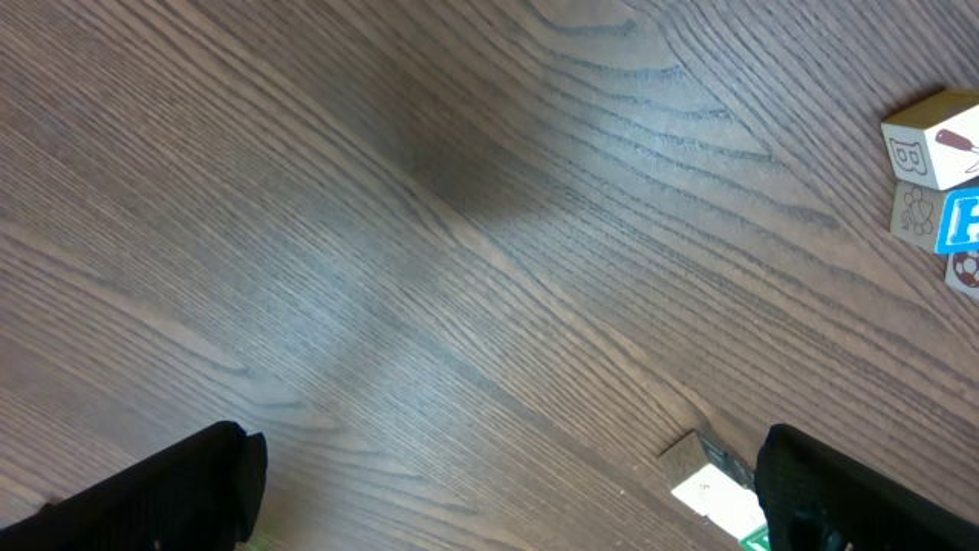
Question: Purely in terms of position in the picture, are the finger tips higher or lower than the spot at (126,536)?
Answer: higher

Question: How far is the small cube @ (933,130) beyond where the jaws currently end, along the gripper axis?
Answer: 14.2 centimeters

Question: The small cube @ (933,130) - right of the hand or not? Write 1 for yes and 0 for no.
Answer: 1

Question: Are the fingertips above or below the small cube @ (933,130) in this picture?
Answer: below

